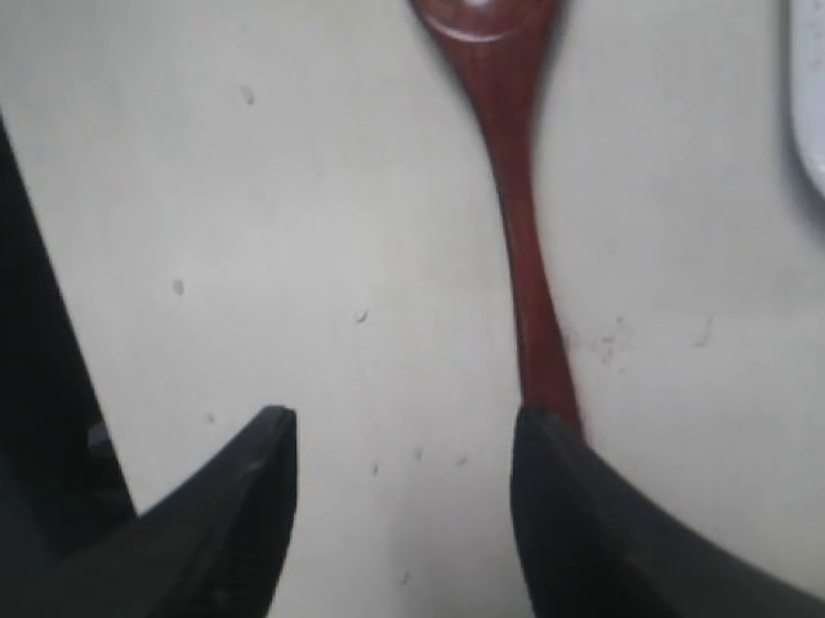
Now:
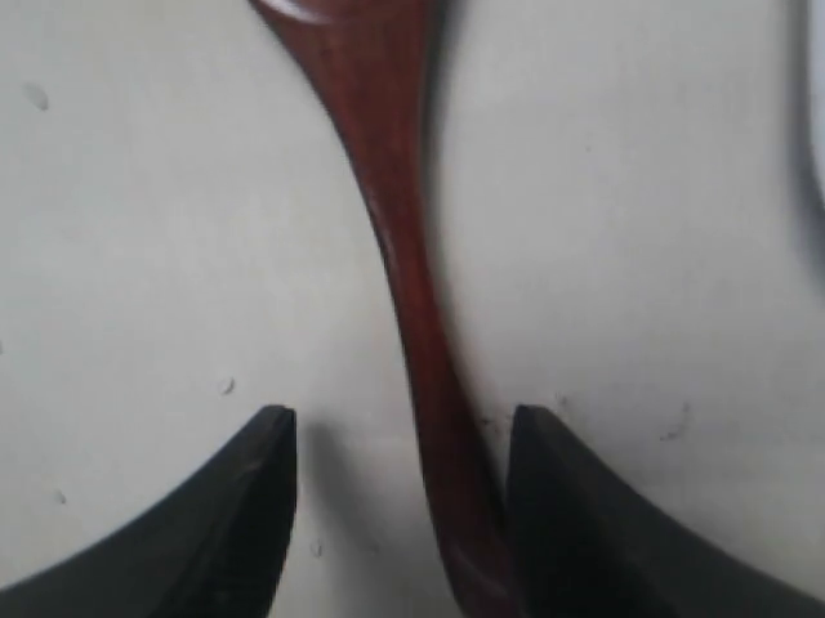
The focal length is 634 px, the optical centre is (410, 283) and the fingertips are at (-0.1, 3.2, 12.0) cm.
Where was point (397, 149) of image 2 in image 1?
[519, 124]
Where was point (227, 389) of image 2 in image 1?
[361, 318]
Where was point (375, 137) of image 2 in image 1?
[503, 116]
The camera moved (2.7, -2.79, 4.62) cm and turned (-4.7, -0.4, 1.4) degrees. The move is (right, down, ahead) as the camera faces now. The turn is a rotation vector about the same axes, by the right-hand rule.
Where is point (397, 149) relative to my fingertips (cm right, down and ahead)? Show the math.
Match in image 1: (519, 124)
Lens distortion: small
With the camera's turn undone = (519, 124) rotated by (4.7, 0.4, -1.4) degrees = (522, 64)
Shift in x = 522 − 397 = 125 px
Pixels from centre = 522 − 410 = 112 px
Depth = (focal length × move right − pixels from centre × move ahead) / shift = (634 × 2.7 − 112 × 4.62) / 125 = (1711.8 − 517.44) / 125 = 1194.36 / 125 = 9.6 cm
Right of the camera = (x − centre x) × depth / focal length = (397 − 410) × 9.6 / 634 = -0.2 cm
Down from the camera = (y − centre y) × depth / focal length = (149 − 283) × 9.6 / 634 = -2.0 cm
From the fingertips = (right, down, depth) − fingertips = (-0.2, -2.0, 9.6) − (-0.1, 3.2, 12.0) = (-0.1, -5.2, -2.4) cm
Would closing now pinch that exact spot? no
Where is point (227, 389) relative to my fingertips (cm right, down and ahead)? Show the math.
Match in image 1: (361, 318)
Lens distortion: small
With the camera's turn undone = (361, 318) rotated by (4.7, 0.4, -1.4) degrees = (366, 267)
Shift in x = 366 − 227 = 139 px
Pixels from centre = 366 − 410 = -44 px
Depth = (focal length × move right − pixels from centre × move ahead) / shift = (634 × 2.7 − (-44) × 4.62) / 139 = (1711.8 − (-203.28)) / 139 = 1915.08 / 139 = 13.8 cm
Right of the camera = (x − centre x) × depth / focal length = (227 − 410) × 13.8 / 634 = -4.0 cm
Down from the camera = (y − centre y) × depth / focal length = (389 − 283) × 13.8 / 634 = 2.3 cm
From the fingertips = (right, down, depth) − fingertips = (-4.0, 2.3, 13.8) − (-0.1, 3.2, 12.0) = (-3.9, -0.9, 1.8) cm
Would closing now pinch that exact spot? no
